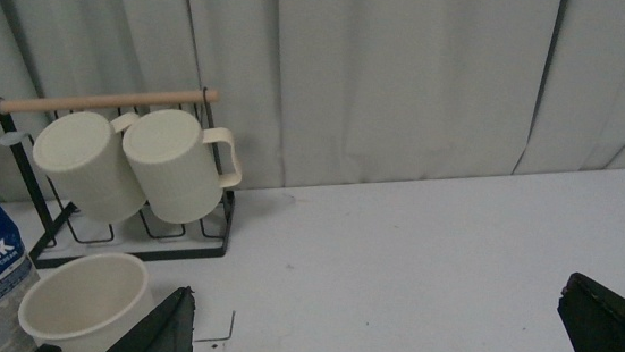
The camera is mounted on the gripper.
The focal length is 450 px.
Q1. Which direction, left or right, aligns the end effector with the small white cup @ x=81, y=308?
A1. Going by the photo, left.

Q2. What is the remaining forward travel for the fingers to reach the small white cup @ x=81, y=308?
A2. 20.9 centimeters more.

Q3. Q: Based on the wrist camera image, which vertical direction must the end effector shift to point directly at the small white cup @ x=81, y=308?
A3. That's a move down.

